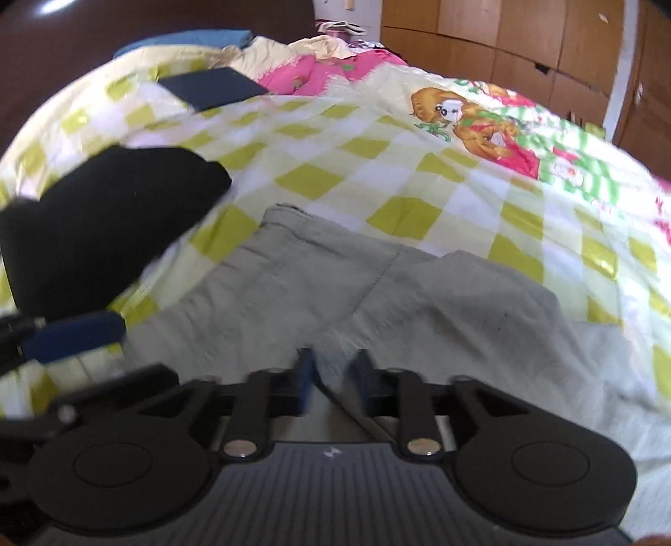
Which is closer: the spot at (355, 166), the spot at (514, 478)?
the spot at (514, 478)
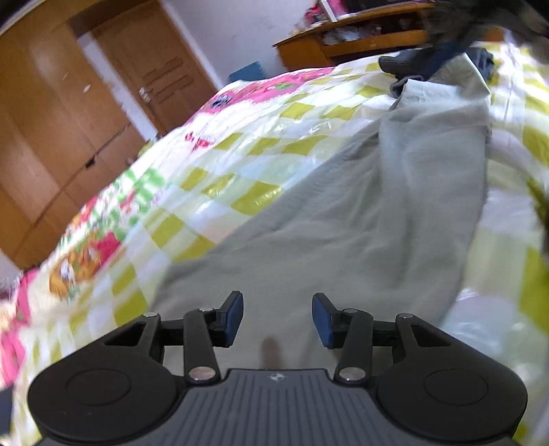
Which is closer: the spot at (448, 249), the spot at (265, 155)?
the spot at (448, 249)
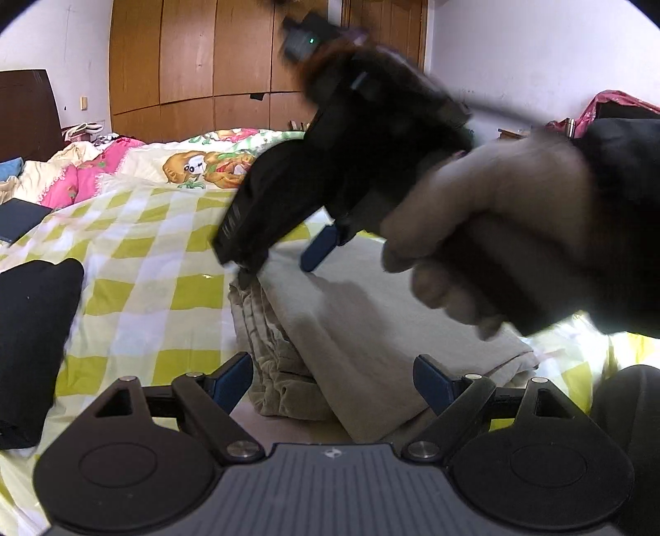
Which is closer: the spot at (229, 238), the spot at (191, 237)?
the spot at (229, 238)
